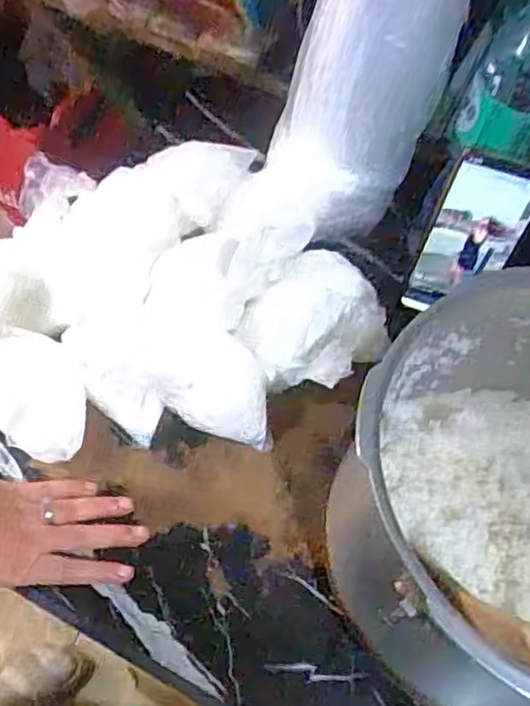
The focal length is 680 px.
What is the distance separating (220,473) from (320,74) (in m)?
0.319

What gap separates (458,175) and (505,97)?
0.059 m

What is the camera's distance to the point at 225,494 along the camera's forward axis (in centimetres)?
53.0

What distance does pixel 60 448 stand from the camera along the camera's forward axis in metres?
0.498

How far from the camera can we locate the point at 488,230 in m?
0.582

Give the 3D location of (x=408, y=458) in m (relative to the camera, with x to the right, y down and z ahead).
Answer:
(0.096, 0.073, 0.469)

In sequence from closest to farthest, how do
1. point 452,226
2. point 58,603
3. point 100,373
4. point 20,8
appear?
point 58,603
point 100,373
point 452,226
point 20,8

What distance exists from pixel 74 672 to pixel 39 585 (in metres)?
0.597

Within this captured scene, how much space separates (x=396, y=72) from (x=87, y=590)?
17.21 inches

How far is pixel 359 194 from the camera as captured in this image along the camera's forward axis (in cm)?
60.2

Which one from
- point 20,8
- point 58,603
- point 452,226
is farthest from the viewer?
point 20,8

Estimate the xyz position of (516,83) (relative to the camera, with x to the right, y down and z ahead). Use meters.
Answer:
(0.178, -0.189, 0.541)

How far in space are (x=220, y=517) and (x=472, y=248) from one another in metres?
0.301

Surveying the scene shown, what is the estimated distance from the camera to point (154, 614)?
18.68 inches

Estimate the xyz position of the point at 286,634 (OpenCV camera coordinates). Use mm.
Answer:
(16, 207, 482)

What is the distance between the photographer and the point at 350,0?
0.519 m

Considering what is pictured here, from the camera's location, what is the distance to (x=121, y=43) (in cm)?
78.4

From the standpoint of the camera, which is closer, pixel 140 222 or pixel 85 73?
pixel 140 222

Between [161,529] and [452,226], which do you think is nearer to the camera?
[161,529]

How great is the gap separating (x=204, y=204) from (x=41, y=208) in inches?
5.59

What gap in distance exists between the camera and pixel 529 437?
22.45 inches

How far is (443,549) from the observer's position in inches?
17.27
